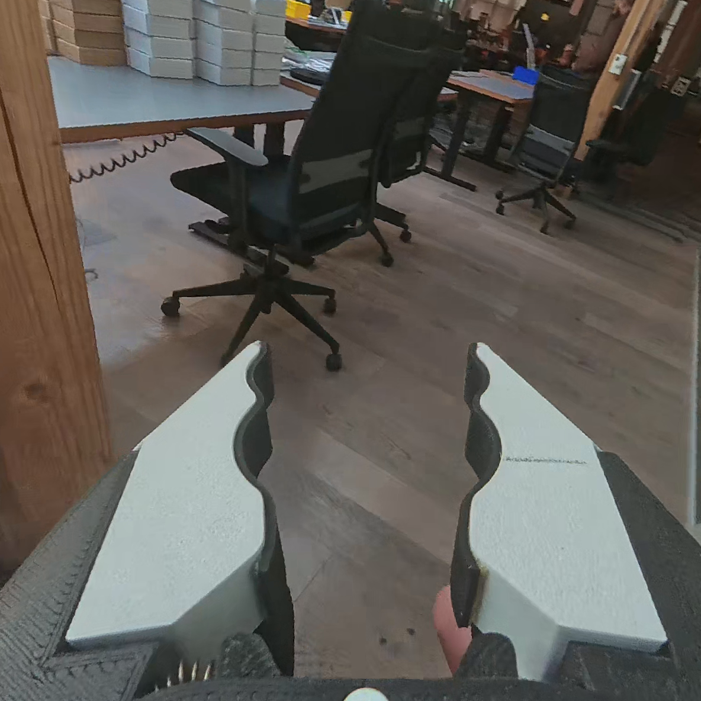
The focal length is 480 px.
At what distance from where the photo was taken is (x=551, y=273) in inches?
119.92

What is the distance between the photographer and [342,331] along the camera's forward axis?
2026mm

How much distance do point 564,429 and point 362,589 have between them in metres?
1.188

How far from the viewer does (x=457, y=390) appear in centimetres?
185.8

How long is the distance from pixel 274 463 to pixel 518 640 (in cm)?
138.9

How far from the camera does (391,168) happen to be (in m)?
2.374

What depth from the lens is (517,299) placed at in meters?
2.612

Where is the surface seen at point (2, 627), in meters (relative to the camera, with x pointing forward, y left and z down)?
(0.062, 0.045, 0.037)

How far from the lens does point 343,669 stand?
0.981 meters

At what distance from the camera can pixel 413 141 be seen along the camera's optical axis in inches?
99.56

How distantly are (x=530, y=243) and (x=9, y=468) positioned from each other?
335.3 cm

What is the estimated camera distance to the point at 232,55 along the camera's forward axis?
5.662 feet

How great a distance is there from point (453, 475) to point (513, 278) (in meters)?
1.706

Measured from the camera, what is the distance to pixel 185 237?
240.0 centimetres

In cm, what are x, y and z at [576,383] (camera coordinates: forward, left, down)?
(207.1, -102.0, 14.7)

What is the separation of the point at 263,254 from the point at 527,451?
2363 millimetres

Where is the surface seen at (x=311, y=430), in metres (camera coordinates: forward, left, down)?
(1.532, 0.116, 0.261)
